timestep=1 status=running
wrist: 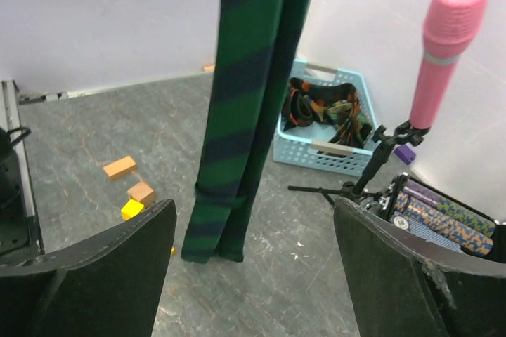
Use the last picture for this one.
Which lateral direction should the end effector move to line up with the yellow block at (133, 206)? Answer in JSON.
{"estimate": "left"}
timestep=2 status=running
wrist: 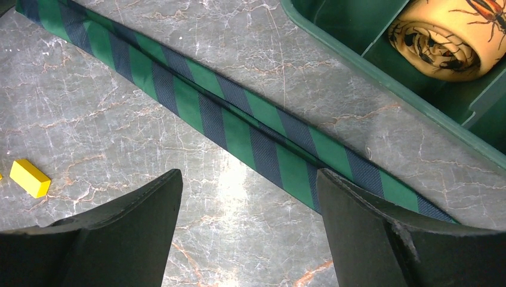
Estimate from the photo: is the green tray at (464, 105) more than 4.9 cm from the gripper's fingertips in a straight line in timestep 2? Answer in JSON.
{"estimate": true}
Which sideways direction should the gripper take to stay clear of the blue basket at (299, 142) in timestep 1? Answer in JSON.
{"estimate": "left"}
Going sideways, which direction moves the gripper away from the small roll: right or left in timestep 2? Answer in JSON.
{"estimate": "left"}
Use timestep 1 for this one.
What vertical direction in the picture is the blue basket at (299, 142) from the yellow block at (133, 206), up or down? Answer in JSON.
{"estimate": "up"}
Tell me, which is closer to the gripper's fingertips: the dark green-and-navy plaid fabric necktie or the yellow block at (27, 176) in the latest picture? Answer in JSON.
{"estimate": "dark green-and-navy plaid fabric necktie"}
